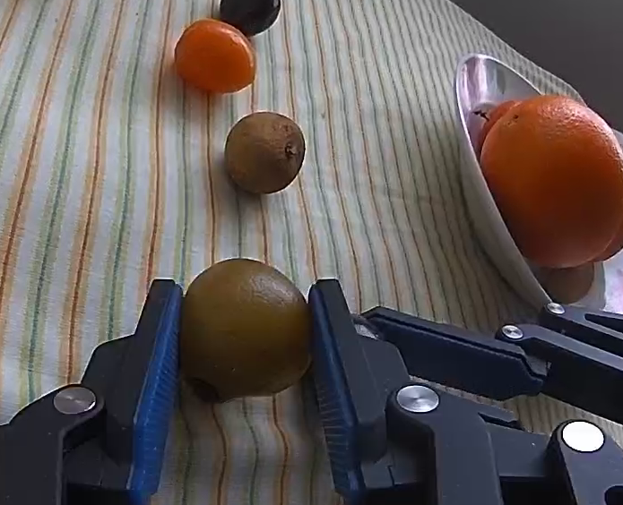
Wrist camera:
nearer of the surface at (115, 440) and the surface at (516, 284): The surface at (115, 440)
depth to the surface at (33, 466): 64mm
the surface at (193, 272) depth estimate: 147mm
